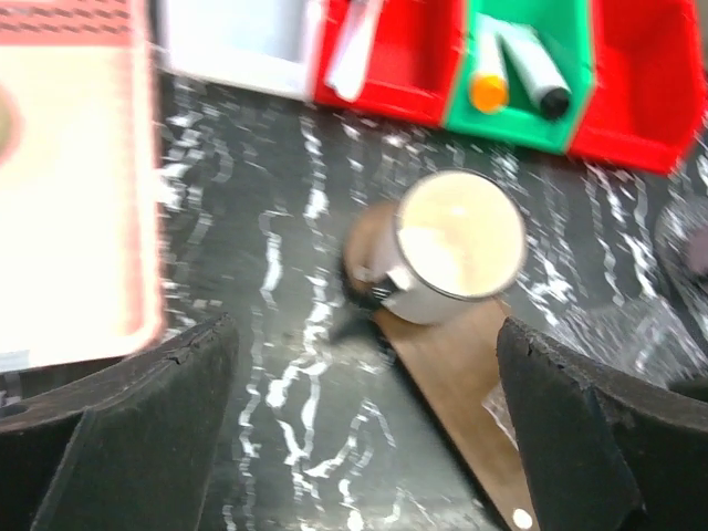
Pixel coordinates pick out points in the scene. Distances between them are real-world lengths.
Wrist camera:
Distance (point (304, 343), point (602, 236)):
30.6 cm.
green bin pixel:
(578, 45)
